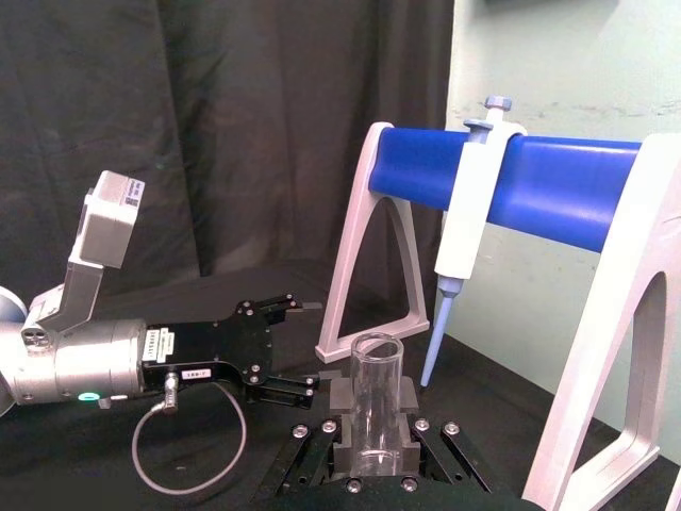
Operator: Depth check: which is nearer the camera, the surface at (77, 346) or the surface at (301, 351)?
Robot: Comparing the surface at (77, 346) with the surface at (301, 351), the nearer to the camera is the surface at (77, 346).
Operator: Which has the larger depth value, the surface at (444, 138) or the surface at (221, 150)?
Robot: Between the surface at (444, 138) and the surface at (221, 150), the more distant from the lens is the surface at (221, 150).
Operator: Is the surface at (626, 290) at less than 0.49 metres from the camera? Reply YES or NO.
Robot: YES
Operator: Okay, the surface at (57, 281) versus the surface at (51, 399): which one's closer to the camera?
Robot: Of the surface at (51, 399) and the surface at (57, 281), the one nearer the lens is the surface at (51, 399).
